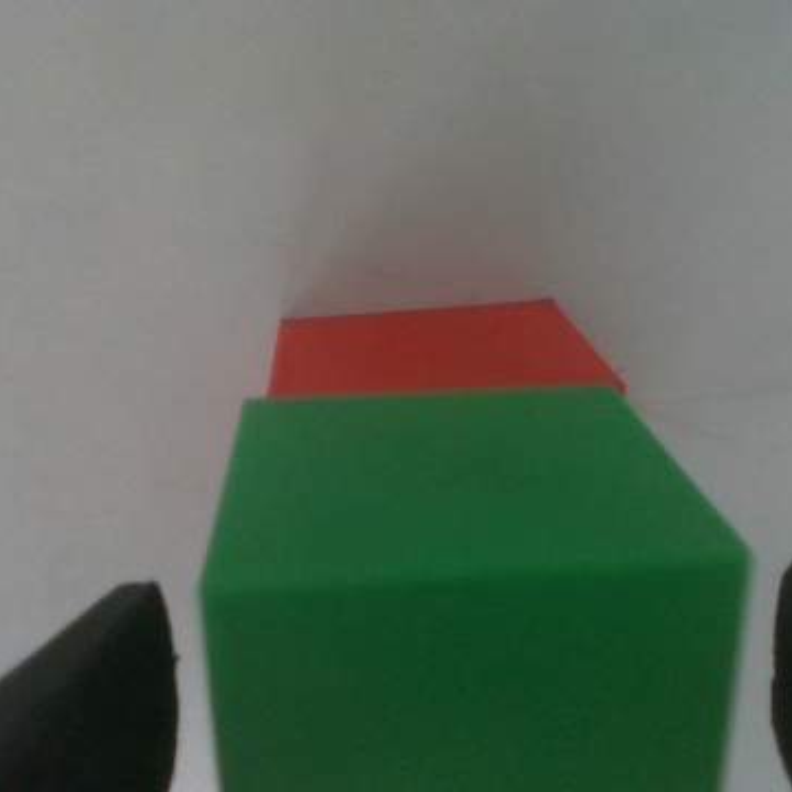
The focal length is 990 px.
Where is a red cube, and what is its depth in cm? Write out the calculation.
Position in the image: (436, 348)
Opposite edges: (275, 350), (592, 346)
Apparent size = √((592 - 275)² + (350 - 346)²) = 317 px
Actual size ≈ 5.0 cm
Depth = focal length × actual size / apparent size = 990 × 5.0 / 317 = 15.6 cm
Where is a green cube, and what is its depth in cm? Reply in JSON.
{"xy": [471, 584], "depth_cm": 8.1}
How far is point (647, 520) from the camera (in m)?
0.15
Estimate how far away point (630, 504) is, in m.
0.14
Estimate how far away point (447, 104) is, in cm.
15.9
